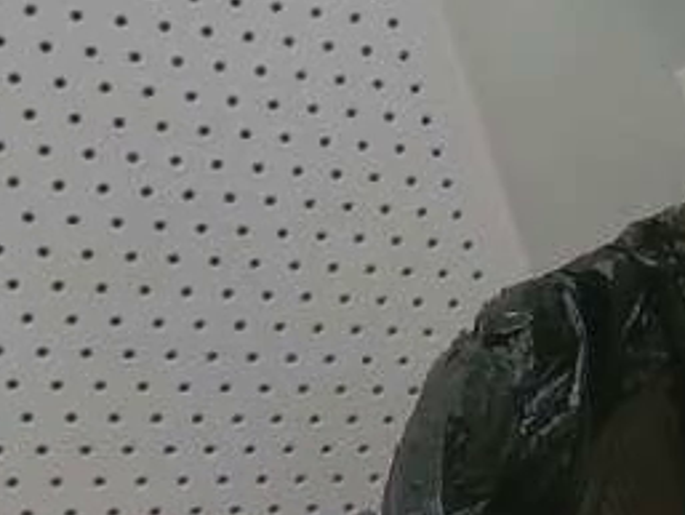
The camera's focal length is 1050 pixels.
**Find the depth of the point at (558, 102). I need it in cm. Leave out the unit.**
112

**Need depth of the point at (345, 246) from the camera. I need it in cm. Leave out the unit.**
49

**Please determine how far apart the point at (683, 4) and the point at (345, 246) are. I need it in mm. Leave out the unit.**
800

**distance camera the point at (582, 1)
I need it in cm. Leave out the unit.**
111

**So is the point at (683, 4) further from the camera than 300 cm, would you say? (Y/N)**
N

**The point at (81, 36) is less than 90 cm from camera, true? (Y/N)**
Y

